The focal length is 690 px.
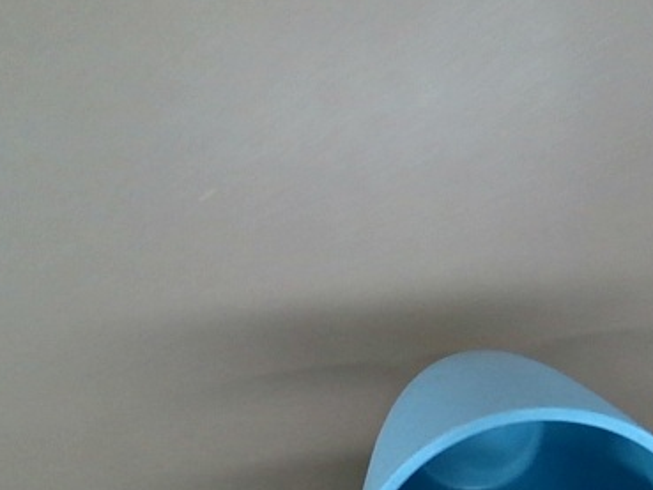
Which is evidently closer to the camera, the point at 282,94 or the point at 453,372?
the point at 453,372

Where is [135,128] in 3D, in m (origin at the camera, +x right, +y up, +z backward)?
(-0.067, 0.041, -0.254)

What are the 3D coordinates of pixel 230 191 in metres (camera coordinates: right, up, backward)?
(-0.034, 0.019, -0.252)

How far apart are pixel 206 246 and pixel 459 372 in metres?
0.107

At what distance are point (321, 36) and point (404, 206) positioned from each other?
0.214ft

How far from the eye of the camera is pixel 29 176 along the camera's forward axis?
0.260m

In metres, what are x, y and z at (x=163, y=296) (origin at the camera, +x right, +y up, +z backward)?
(-0.059, -0.019, -0.259)

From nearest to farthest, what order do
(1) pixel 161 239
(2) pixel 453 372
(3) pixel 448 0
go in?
(2) pixel 453 372, (3) pixel 448 0, (1) pixel 161 239

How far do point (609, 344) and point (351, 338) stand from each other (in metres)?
0.095

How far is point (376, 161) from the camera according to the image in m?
0.245

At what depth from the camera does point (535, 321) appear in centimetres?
24.3

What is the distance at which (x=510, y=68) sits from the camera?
23.6 centimetres

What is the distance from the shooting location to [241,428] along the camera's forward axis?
26.0 cm

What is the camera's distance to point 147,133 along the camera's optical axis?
25.4cm

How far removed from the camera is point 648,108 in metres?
0.231

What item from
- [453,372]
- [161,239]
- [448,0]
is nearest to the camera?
[453,372]

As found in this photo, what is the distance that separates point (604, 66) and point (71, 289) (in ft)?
0.679

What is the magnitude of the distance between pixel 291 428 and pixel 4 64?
165 mm

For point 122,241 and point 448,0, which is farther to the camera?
point 122,241

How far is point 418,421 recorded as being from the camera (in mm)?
151

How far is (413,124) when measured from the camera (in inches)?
9.51

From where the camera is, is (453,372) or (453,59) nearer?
(453,372)

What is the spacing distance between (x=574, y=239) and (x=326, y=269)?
0.090 m
